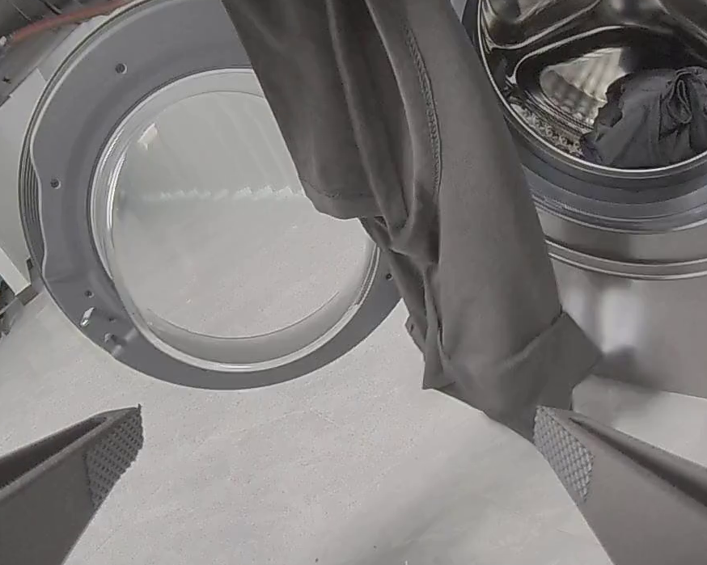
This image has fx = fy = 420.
The estimated depth of the spot at pixel (x=73, y=250) from the camera is 38 centimetres.
From the lens, the spot at pixel (x=650, y=89) is about 39 centimetres away.
The distance between the lens and the spot at pixel (x=30, y=351) is 169 centimetres.
